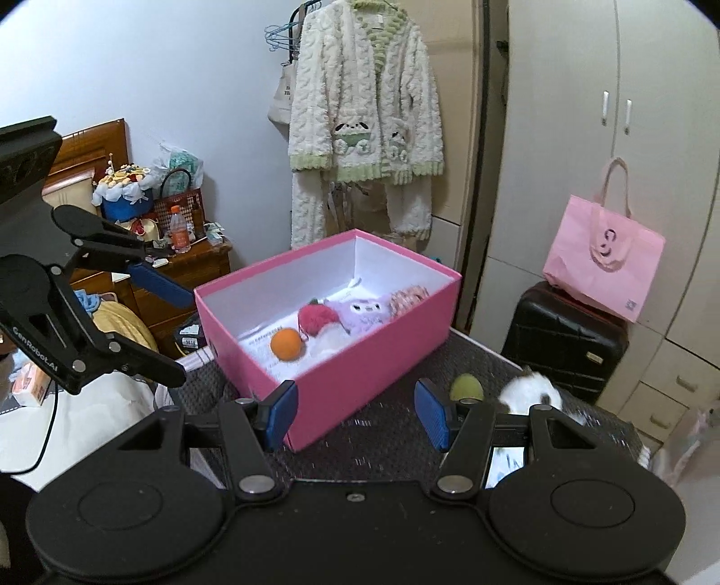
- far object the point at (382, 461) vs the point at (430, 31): the point at (430, 31)
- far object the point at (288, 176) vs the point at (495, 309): the point at (288, 176)
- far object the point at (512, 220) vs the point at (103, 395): the point at (512, 220)
